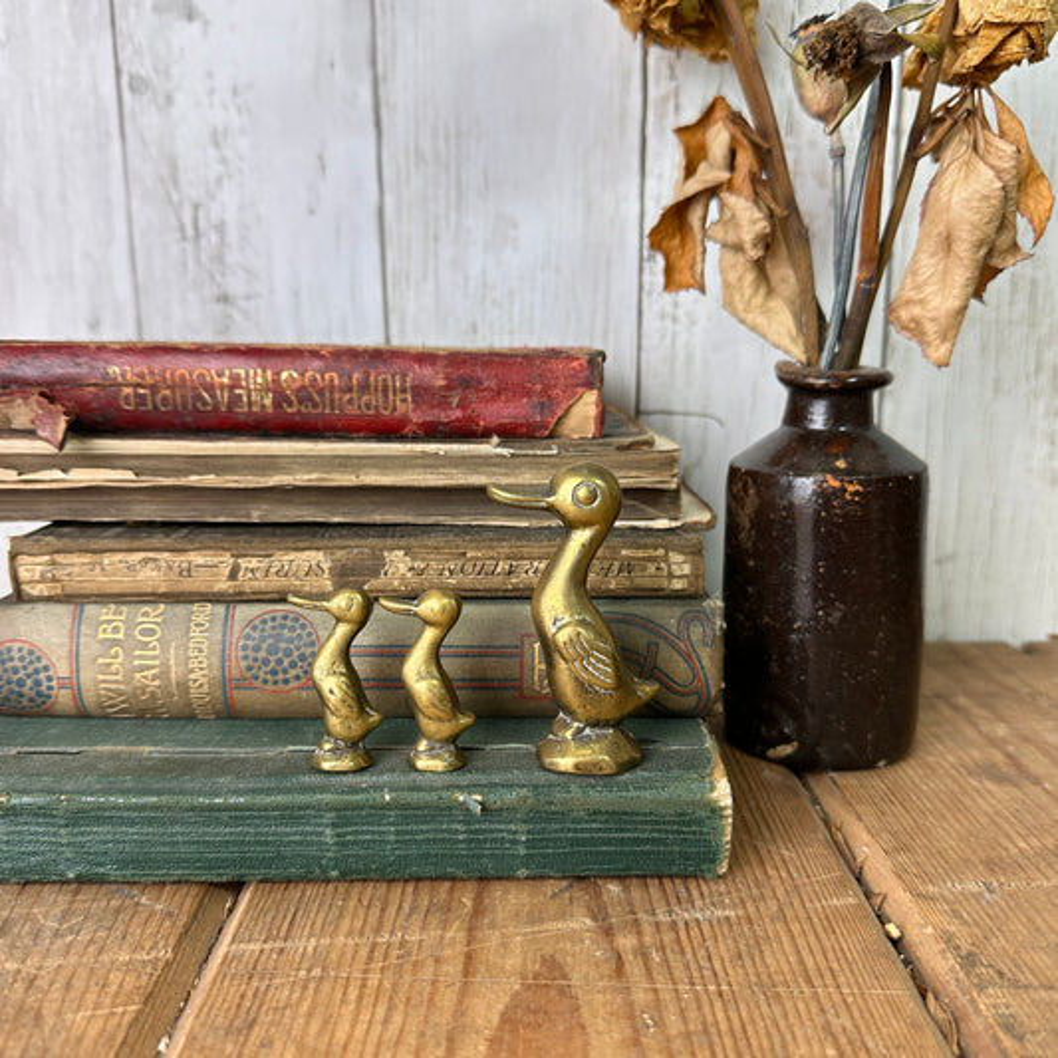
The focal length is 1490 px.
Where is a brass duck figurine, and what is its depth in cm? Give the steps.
Location: (580, 630)
Edge pixels: (568, 467), (596, 773)
Span in pixels = sqrt((596 - 568)^2 + (773 - 467)^2) = 307 px
Physical span ≈ 7.6 cm
Distance from the camera = focal length * physical span / span in pixels = 1490 * 7.6 / 307 = 36.9 cm
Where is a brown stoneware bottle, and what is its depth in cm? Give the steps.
Location: (824, 582)
Edge pixels: (816, 769), (828, 372)
Span in pixels = sqrt((828 - 816)^2 + (769 - 372)^2) = 397 px
Physical span ≈ 11.1 cm
Distance from the camera = focal length * physical span / span in pixels = 1490 * 11.1 / 397 = 41.7 cm
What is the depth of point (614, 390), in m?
0.509
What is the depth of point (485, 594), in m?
0.413
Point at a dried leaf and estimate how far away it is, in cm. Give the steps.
Location: (949, 247)
Edge pixels: (924, 352), (973, 130)
Span in pixels = sqrt((973 - 924)^2 + (352 - 130)^2) = 227 px
Physical span ≈ 6.0 cm
Distance from the camera = focal length * physical span / span in pixels = 1490 * 6.0 / 227 = 39.4 cm
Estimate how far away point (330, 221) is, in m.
0.492
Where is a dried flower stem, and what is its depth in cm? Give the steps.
Location: (862, 211)
Edge pixels: (830, 370), (886, 64)
Span in pixels = sqrt((886 - 830)^2 + (370 - 64)^2) = 311 px
Physical span ≈ 8.5 cm
Distance from the camera = focal length * physical span / span in pixels = 1490 * 8.5 / 311 = 40.7 cm
